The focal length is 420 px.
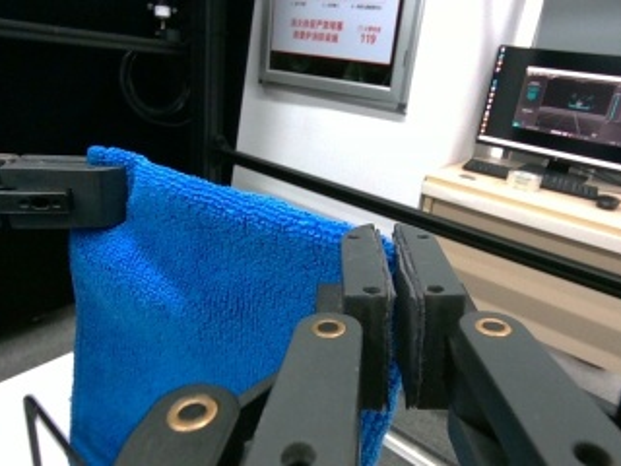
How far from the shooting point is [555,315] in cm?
117.5

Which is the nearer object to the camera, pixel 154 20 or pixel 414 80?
pixel 414 80

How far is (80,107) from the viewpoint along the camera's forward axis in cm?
129.8

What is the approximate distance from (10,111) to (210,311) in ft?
4.303

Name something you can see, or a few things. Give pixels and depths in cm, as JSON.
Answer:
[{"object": "towel", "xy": [206, 292], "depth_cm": 17.0}]

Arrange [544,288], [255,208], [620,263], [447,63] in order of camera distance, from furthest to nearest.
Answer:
1. [447,63]
2. [544,288]
3. [620,263]
4. [255,208]

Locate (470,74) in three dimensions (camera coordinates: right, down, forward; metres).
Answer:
(0.552, -0.545, 1.403)

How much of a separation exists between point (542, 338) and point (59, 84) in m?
1.590

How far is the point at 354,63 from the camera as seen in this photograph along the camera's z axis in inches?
53.50

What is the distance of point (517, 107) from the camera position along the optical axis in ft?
4.779

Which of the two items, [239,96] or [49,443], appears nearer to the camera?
[49,443]

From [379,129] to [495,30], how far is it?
1.937 feet

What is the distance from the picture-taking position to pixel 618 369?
1.099m

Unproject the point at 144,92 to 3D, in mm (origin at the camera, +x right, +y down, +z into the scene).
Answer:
(-535, -458, 1414)

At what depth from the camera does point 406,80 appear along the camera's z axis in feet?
4.073

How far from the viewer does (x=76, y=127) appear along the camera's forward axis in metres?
1.307

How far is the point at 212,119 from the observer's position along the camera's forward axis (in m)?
1.437

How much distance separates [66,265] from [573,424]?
1.811 m
